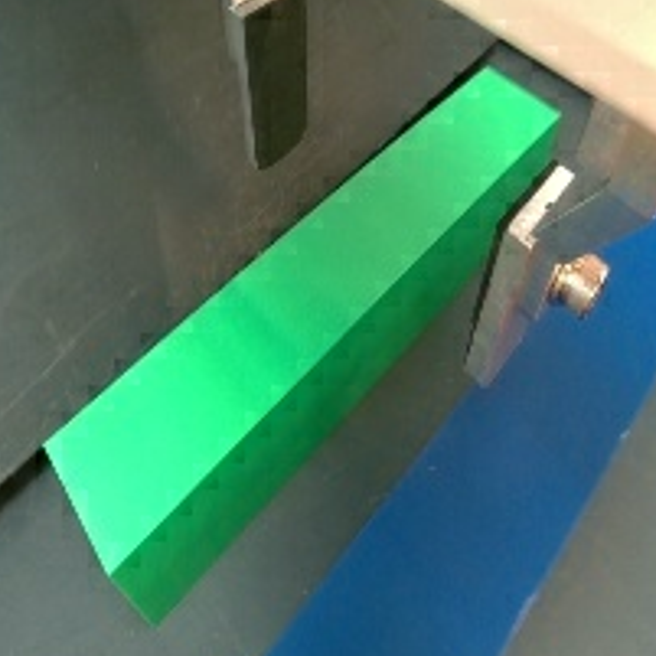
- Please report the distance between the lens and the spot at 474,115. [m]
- Roughly 0.203 m.
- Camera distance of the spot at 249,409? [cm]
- Roughly 14.2 cm.
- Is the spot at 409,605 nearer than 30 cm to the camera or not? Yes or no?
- Yes.
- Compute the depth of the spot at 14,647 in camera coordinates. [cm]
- Roughly 14.8 cm.
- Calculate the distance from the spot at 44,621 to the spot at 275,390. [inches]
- Roughly 3.4 in.
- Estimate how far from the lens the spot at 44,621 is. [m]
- Roughly 0.151 m.
